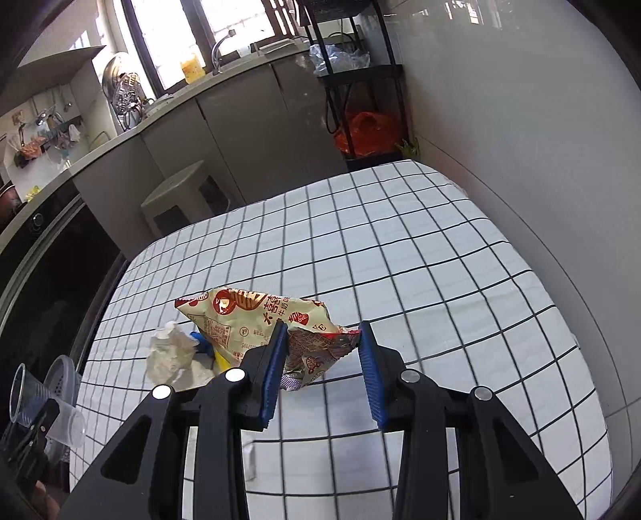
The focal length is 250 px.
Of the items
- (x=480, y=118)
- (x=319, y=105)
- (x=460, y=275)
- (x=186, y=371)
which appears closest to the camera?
(x=186, y=371)

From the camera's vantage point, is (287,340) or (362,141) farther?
(362,141)

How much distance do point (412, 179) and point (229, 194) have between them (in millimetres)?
996

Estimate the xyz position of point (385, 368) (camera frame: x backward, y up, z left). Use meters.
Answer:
(-0.080, -0.033, -0.022)

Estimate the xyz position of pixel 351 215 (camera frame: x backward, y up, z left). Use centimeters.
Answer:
(-32.8, 7.8, -4.0)

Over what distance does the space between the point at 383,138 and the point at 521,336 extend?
0.67m

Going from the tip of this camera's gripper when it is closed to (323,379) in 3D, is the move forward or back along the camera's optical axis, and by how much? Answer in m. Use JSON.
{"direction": "forward", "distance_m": 0.058}

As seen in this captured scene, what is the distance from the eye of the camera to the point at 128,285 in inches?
15.76

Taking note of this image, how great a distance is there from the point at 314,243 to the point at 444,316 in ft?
0.59

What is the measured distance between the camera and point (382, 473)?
124mm

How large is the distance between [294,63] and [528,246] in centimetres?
99.0

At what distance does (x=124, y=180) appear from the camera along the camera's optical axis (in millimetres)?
727

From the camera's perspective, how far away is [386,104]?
2.219 feet

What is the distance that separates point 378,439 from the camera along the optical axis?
0.14 meters

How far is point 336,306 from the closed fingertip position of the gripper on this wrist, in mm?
106

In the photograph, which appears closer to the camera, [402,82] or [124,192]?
[402,82]

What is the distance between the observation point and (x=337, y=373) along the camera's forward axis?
0.19 m

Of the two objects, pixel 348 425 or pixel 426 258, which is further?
pixel 426 258

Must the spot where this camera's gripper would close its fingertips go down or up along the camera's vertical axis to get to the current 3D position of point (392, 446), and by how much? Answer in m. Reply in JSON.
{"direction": "down", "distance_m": 0.085}

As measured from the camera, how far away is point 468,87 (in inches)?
10.85

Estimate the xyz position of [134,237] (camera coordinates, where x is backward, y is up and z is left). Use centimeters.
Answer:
(-78.1, 14.8, 76.3)

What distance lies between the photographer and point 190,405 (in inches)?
2.48

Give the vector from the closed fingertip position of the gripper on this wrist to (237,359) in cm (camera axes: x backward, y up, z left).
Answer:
(-0.3, -1.4, 5.1)

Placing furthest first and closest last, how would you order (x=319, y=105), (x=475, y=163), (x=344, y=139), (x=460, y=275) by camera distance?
(x=319, y=105), (x=344, y=139), (x=475, y=163), (x=460, y=275)

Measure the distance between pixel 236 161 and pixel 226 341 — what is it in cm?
107.7

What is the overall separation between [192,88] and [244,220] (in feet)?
2.81

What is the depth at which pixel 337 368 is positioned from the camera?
191 mm
